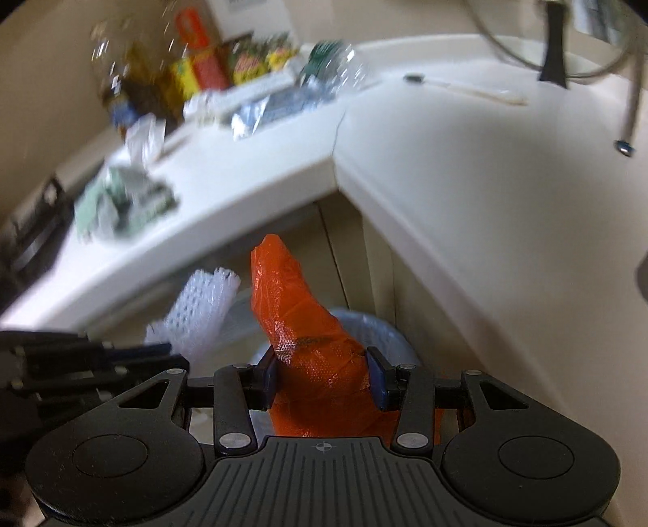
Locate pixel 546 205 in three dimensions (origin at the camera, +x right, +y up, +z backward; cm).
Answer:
(16.1, 5.2, -16.7)

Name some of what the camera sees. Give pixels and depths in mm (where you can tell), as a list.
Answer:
- worktop [466, 170]: 205 mm
- stove [37, 231]
- orange bag [308, 345]: 126 mm

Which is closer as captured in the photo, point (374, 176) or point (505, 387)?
point (505, 387)

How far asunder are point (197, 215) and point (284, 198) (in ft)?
0.264

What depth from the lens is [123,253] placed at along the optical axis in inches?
9.84

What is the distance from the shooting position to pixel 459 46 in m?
0.385

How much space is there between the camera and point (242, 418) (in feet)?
0.213

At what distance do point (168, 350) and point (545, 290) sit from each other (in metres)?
0.237

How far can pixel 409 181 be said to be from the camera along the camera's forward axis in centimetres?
21.0

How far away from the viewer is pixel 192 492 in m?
0.041

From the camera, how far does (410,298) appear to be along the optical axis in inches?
12.21

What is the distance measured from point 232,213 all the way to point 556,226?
0.848 ft

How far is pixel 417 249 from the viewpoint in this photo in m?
0.179

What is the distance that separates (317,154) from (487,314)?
20.4 centimetres

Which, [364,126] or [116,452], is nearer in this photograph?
[116,452]

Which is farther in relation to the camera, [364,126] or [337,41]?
[337,41]

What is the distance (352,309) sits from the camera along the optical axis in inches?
18.76

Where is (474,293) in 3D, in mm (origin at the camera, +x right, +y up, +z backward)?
(80, -7, -143)
